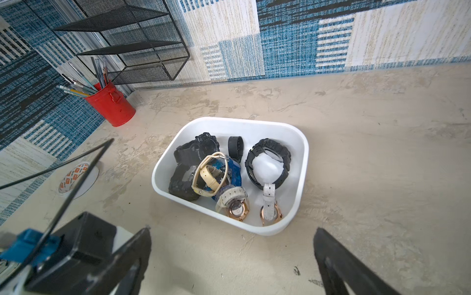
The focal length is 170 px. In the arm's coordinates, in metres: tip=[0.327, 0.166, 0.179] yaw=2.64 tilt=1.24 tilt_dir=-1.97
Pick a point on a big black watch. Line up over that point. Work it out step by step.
Big black watch: at (190, 153)
Spot straight below the gripper: (270, 282)
Gap right in the picture ≈ -0.101 m
Gap up in the picture ≈ 0.155 m
Picture right, in the arm's axes = (cos(yaw), sin(yaw)) = (cos(2.64), sin(2.64)) = (-0.877, 0.481)
Picture up, in the arm's axes = (-sin(yaw), cos(yaw)) = (-0.481, -0.877)
Move = gap right · picture right + gap up · picture up = -0.101 · (-0.877, 0.481) + 0.155 · (-0.481, -0.877) = (0.014, -0.185) m
New position = tip + move = (0.327, 0.166) + (0.014, -0.185) = (0.341, -0.019) m
Distance to move = √(0.014² + (-0.185)²) = 0.186 m
Lined up before moving (within 0.02 m)? 0.186 ≥ 0.02, so no
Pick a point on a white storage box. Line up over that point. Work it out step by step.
White storage box: at (254, 130)
Spot straight below the gripper: (270, 282)
Gap right in the picture ≈ 0.007 m (measured parallel to the ground, though from here the point appears left of the landing spot)
Gap up in the picture ≈ 0.206 m
Picture right, in the arm's axes = (cos(yaw), sin(yaw)) = (cos(2.64), sin(2.64)) = (-0.877, 0.481)
Picture up, in the arm's axes = (-sin(yaw), cos(yaw)) = (-0.481, -0.877)
Move = gap right · picture right + gap up · picture up = 0.007 · (-0.877, 0.481) + 0.206 · (-0.481, -0.877) = (-0.105, -0.177) m
New position = tip + move = (0.327, 0.166) + (-0.105, -0.177) = (0.222, -0.011) m
Distance to move = √((-0.105)² + (-0.177)²) = 0.206 m
Lined up before moving (within 0.02 m)? 0.206 ≥ 0.02, so no
